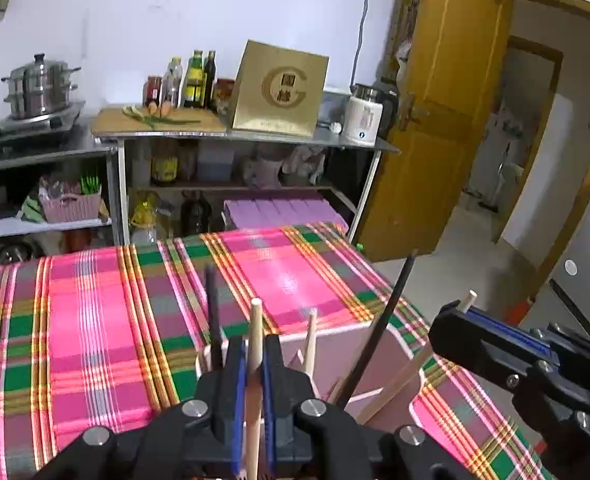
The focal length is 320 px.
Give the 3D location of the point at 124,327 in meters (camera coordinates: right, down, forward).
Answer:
(-0.198, 0.102, 0.327)

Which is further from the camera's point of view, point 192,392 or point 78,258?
point 78,258

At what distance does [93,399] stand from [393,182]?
5.004ft

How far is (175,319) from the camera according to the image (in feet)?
1.181

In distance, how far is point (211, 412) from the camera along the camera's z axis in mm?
74

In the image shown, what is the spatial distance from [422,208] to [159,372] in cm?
178.8

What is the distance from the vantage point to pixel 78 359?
271 millimetres

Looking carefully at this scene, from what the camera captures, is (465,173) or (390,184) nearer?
(390,184)

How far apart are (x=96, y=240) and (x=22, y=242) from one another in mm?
344

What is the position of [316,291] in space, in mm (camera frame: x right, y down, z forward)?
(32, 75, 464)

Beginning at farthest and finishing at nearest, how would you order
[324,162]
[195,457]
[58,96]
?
[324,162], [58,96], [195,457]

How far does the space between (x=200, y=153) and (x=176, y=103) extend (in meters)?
0.249

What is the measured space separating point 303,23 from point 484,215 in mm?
3129

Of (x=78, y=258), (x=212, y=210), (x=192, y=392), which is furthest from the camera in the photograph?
(x=212, y=210)

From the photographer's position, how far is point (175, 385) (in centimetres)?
28.7

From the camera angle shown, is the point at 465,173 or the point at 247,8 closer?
the point at 247,8

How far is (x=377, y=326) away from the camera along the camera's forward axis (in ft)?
0.517

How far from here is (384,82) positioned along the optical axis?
1.617m

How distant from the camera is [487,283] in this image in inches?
81.31

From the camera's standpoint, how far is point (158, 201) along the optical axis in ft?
4.461

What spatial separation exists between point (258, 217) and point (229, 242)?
843 mm

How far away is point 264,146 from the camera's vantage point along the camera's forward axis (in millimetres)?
1487

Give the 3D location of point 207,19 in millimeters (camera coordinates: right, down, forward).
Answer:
(-333, -956, 1098)
